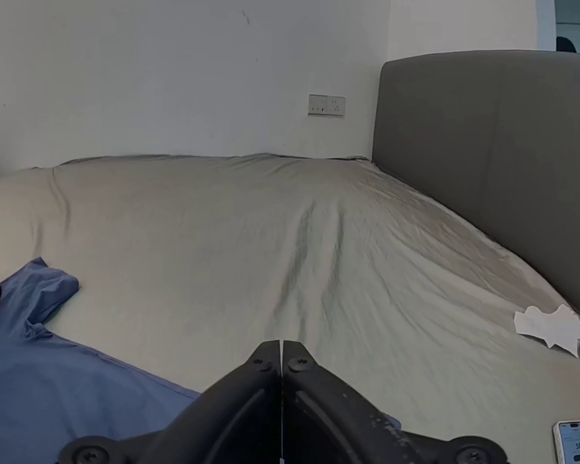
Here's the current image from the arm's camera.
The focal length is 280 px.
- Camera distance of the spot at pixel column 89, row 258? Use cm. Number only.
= 43.4
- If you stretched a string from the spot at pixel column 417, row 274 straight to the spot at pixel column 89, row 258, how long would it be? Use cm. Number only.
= 61.9
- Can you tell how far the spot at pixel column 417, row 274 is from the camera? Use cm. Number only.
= 46.9
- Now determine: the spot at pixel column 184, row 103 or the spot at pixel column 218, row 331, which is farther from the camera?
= spot at pixel column 184, row 103
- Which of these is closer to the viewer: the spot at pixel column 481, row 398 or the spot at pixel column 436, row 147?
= spot at pixel column 481, row 398
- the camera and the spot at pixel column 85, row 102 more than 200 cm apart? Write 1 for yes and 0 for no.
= 0
